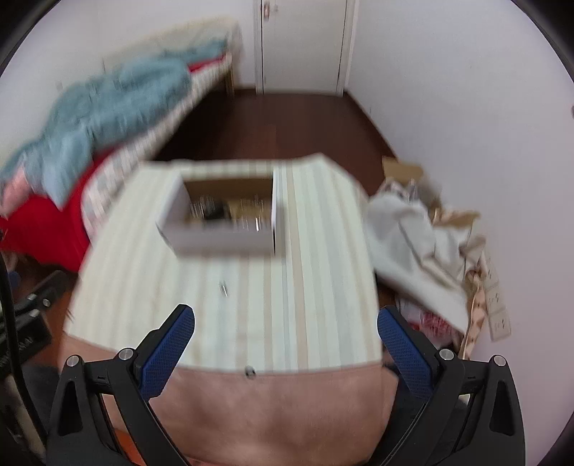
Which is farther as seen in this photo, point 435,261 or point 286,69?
point 286,69

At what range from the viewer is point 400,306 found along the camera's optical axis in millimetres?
707

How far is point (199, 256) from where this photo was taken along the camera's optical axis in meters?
0.353

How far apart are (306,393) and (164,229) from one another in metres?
0.313

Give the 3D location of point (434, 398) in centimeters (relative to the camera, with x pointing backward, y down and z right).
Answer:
(-4.3, 4.7, 4.5)

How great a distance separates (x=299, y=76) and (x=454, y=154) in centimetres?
188.5

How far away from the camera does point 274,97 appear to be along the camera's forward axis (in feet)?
6.024

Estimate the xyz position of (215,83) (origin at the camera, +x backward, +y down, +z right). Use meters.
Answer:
(-1.193, -1.123, -0.489)

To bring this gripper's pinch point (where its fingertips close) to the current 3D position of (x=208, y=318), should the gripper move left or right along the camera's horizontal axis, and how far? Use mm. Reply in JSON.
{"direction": "left", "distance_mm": 114}

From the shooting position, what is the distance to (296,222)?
1.305 ft

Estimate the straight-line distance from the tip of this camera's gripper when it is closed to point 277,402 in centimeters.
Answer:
20.1

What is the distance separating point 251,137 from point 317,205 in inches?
46.57

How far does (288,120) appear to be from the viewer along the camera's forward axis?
60.33 inches

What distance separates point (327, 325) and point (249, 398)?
150mm

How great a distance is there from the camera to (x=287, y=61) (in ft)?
5.468

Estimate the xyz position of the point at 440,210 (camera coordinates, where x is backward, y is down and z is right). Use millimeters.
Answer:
(-704, -130, 603)

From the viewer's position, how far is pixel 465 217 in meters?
0.543

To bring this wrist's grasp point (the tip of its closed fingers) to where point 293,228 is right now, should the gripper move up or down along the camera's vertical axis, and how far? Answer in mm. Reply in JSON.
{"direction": "up", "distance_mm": 62}

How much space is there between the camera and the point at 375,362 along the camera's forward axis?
265 millimetres

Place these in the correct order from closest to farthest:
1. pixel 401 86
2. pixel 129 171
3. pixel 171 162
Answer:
pixel 129 171
pixel 401 86
pixel 171 162

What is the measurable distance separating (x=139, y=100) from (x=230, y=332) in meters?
0.916

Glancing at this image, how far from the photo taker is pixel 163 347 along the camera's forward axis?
7.2 centimetres

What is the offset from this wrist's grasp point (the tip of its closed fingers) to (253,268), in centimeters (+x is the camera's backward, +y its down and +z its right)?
(-21.6, 0.3, -5.2)

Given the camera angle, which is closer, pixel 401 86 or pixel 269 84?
pixel 401 86

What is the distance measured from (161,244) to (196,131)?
1.442 metres

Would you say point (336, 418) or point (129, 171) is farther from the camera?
point (129, 171)

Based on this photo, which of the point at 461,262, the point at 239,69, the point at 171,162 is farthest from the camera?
the point at 239,69
